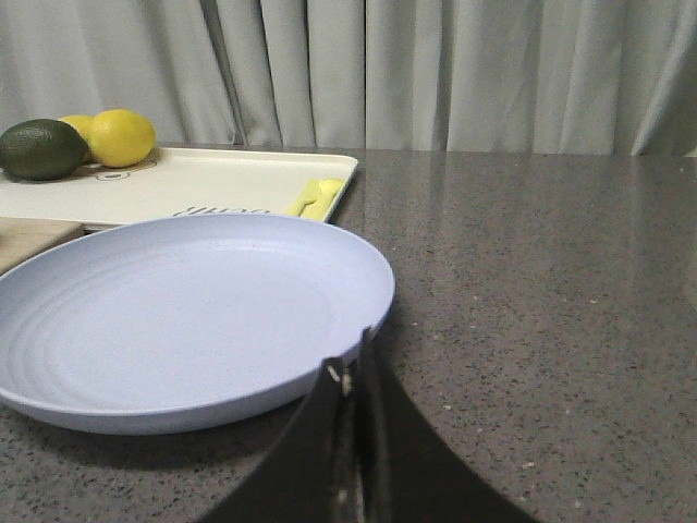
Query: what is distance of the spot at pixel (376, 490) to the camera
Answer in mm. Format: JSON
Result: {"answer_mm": 70}
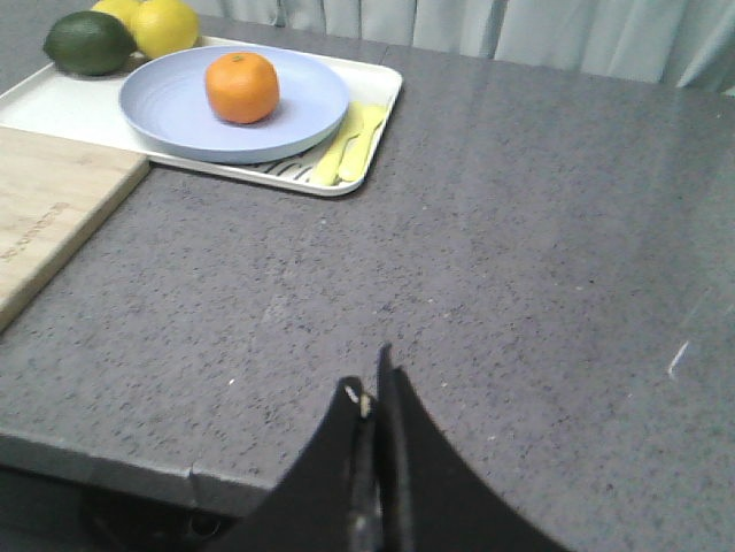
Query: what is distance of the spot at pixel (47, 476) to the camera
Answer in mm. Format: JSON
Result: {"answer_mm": 370}
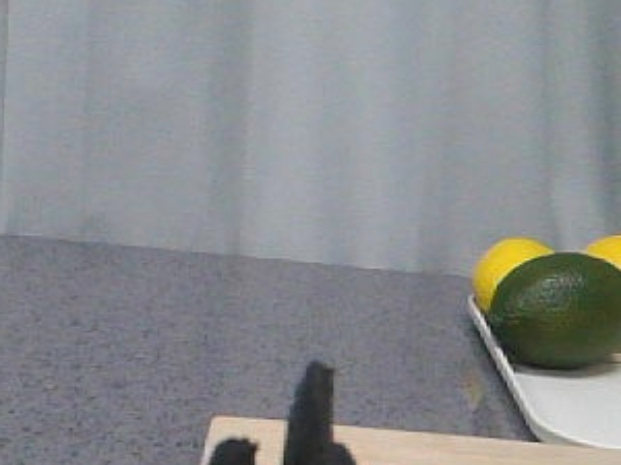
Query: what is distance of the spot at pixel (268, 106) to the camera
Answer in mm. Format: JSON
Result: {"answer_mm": 779}
